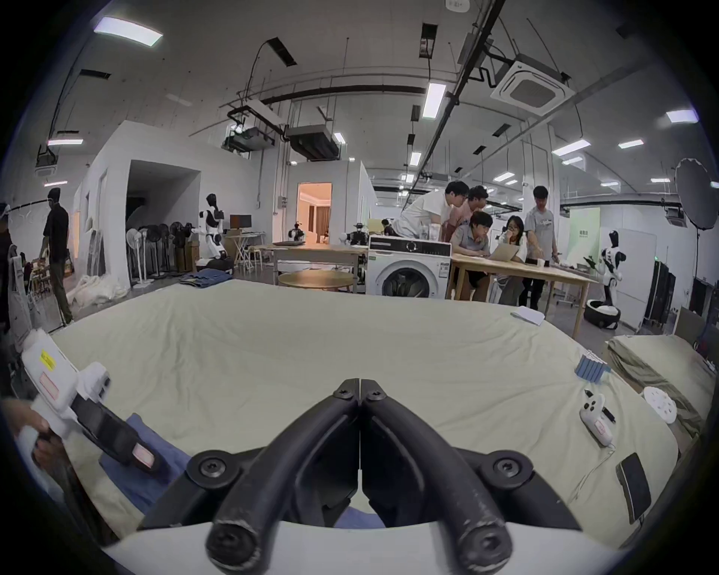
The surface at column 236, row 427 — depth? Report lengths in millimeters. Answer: Looks like 248 mm.
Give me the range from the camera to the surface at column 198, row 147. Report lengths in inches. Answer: That's 126 in.
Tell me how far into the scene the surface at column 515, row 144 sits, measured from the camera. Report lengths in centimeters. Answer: Around 472 cm.
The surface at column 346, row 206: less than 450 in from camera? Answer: yes
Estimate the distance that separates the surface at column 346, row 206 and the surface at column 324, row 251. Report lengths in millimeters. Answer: About 5013 mm apart.
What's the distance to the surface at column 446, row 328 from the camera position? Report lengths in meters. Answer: It's about 0.68 m away.
